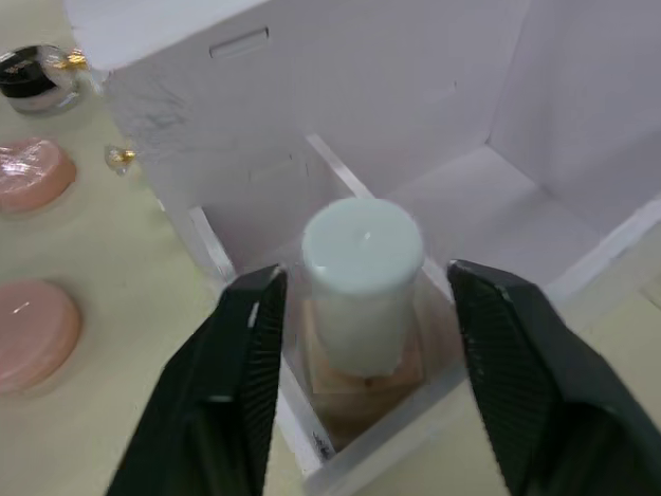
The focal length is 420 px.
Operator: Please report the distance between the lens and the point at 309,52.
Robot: Roughly 0.146 m
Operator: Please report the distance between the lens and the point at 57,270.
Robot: Roughly 0.227 m
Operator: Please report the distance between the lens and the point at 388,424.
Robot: Roughly 0.098 m
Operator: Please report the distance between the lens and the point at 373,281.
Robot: Roughly 0.078 m
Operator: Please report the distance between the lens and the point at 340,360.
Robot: Roughly 0.102 m
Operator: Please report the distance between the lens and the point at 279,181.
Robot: Roughly 0.178 m
